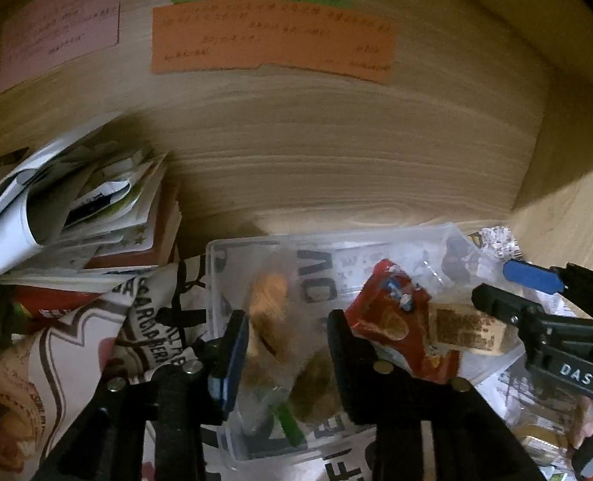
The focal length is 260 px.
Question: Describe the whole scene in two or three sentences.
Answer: A clear plastic container holding several packets, including a red one, sits on printed paper or fabric in front of a wood-grain panel. A messy stack of papers and booklets is on the left, and orange and pink notes with handwriting are stuck to the panel above. Black gripper fingers come in from the bottom, and another black tool with a blue tip is at the right edge.

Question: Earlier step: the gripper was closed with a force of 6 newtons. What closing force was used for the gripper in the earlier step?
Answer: 6 newtons

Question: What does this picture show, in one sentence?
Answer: Black gripper fingers reach over a clear plastic container of wrapped items, which sits in a wooden compartment beside a stack of papers.

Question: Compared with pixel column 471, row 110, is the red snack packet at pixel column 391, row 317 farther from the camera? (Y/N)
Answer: N

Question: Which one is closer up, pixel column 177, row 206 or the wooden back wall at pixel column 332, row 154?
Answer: Pixel column 177, row 206

